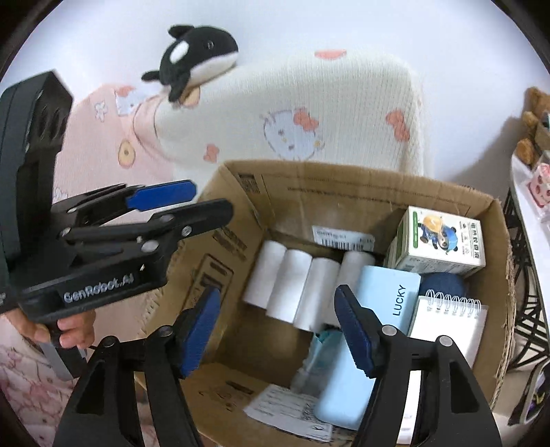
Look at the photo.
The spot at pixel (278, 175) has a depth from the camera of 218mm.
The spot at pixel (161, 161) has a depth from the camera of 478mm.
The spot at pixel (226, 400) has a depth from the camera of 153mm.
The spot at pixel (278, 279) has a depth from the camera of 309mm.
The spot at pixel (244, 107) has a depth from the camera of 335mm.
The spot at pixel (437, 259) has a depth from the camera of 140mm.
